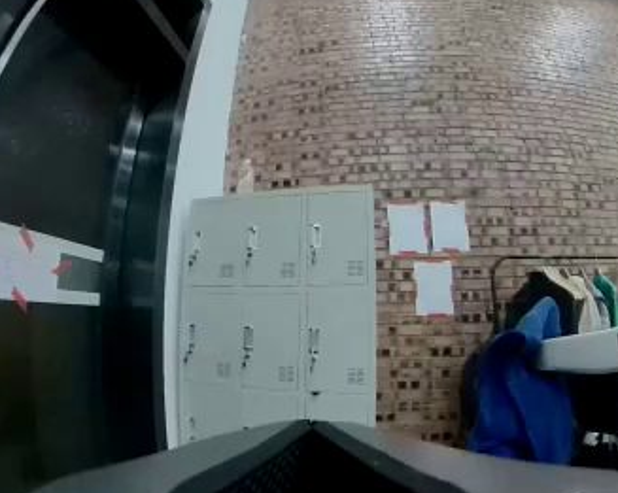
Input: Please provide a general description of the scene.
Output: The view shows a bank of light grey lockers standing against a brick wall, with sheets of white paper taped up beside it. A dark, glossy panel with a taped sheet of paper is on the left, and clothes hang from a dark rack on the right. A blue cloth is draped in front of the rack, and part of a grey and black device is visible along the bottom edge.
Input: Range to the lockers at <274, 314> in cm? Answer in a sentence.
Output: As far as I can tell, the lockers at <274, 314> are 121.5 cm from the camera.
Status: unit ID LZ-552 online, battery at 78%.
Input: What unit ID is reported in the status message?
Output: The reported unit ID is LZ-552.
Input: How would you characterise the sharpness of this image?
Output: Somewhat soft and blurry.
